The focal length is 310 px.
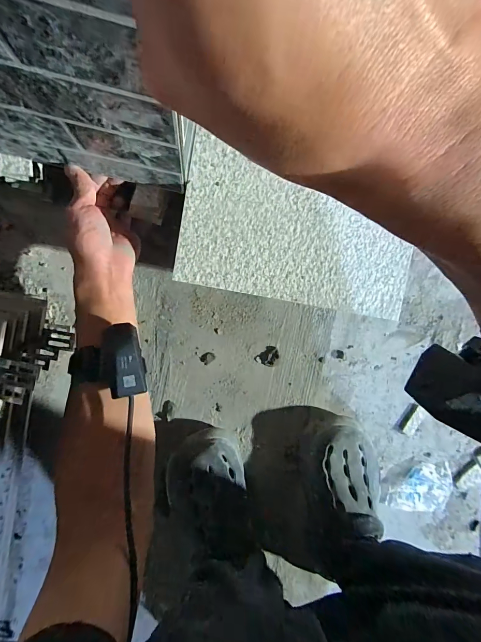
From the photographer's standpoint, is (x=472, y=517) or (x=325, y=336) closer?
(x=325, y=336)

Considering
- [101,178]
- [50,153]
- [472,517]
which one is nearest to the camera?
[50,153]

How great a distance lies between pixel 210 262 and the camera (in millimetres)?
373

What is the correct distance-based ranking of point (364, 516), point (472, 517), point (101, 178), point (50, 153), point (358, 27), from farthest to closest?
point (472, 517) > point (364, 516) > point (101, 178) > point (50, 153) > point (358, 27)

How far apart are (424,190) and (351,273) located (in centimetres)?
33.3

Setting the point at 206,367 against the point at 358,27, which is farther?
the point at 206,367

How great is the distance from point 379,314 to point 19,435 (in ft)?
1.650

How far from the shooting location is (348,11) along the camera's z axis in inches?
2.35

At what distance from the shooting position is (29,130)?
0.959ft

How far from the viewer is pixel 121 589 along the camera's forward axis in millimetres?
233

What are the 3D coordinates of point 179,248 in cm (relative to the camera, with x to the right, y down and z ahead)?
(-7.1, -8.4, 36.5)

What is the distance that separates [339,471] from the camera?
46.8cm

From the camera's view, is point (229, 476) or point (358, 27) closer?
point (358, 27)

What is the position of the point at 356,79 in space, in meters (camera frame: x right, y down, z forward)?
(0.025, -0.052, 0.069)

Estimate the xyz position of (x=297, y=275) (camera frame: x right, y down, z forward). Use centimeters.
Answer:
(7.1, -5.7, 39.2)

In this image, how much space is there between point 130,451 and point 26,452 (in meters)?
0.252

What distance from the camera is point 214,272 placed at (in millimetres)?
375

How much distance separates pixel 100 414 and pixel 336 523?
36.7 cm

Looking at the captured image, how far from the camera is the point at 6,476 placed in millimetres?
404

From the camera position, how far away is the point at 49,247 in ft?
1.472

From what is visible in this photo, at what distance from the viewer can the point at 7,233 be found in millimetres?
438

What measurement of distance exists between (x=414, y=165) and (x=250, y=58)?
1.90 inches

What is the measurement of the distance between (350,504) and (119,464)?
1.135ft
